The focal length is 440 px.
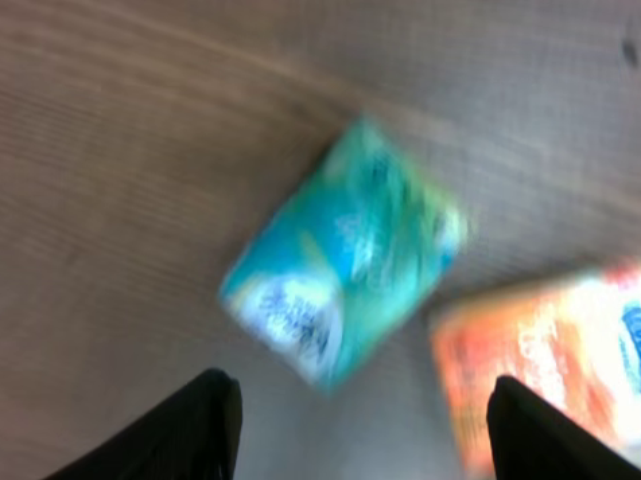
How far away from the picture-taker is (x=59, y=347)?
0.601ft

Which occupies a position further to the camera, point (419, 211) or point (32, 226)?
point (32, 226)

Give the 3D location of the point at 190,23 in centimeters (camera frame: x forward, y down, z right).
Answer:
(16.1, -7.8, -4.6)

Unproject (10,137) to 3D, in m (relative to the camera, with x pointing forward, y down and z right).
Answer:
(0.175, -0.039, -0.116)

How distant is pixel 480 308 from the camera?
0.448ft

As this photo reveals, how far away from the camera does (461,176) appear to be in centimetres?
15.4

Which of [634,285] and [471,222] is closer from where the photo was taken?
[634,285]

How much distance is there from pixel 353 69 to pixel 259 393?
12.8 cm

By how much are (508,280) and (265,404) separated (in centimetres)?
10.5

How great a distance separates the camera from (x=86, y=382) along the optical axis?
7.22 inches

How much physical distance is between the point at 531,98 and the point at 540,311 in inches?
2.94

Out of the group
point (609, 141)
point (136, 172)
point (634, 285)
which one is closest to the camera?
point (634, 285)

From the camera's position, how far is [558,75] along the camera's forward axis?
0.479 feet

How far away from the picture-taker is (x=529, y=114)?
149 mm

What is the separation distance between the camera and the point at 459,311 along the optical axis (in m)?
0.138

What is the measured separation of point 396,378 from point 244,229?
0.081 meters

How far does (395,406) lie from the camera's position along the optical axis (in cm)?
16.8

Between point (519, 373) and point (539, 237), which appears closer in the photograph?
point (519, 373)

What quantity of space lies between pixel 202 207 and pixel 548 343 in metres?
0.129

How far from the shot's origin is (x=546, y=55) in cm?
14.6

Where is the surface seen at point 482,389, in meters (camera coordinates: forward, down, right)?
(0.135, 0.048, 0.052)

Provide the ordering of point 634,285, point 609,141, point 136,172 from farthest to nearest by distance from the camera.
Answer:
point 136,172 > point 609,141 > point 634,285
